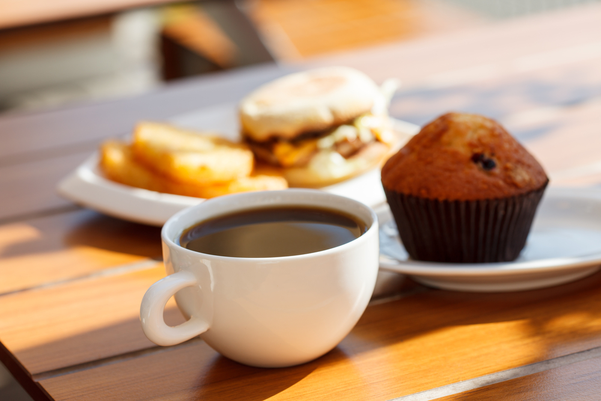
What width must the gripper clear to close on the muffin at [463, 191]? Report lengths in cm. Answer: 8.3 cm
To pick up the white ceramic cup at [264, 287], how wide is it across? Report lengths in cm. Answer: 10.4 cm
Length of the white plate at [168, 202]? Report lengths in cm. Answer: 23.7 cm
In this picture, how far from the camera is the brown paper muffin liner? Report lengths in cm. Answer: 50.0 cm
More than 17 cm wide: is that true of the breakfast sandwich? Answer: nope
